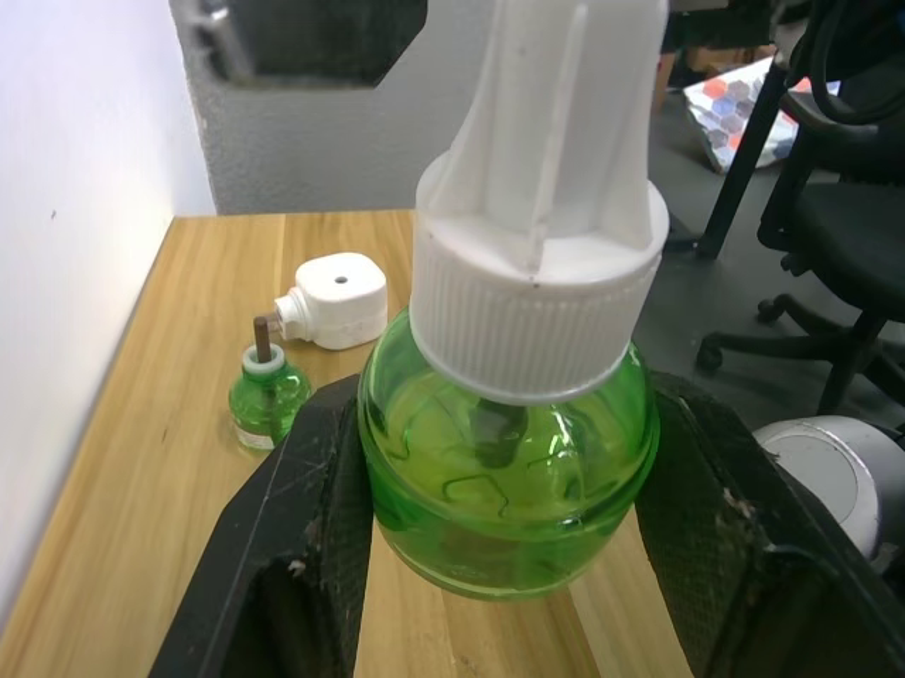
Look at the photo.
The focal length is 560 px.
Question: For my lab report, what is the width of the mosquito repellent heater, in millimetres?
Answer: 66 millimetres

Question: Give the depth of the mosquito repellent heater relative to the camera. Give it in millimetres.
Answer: 328 millimetres

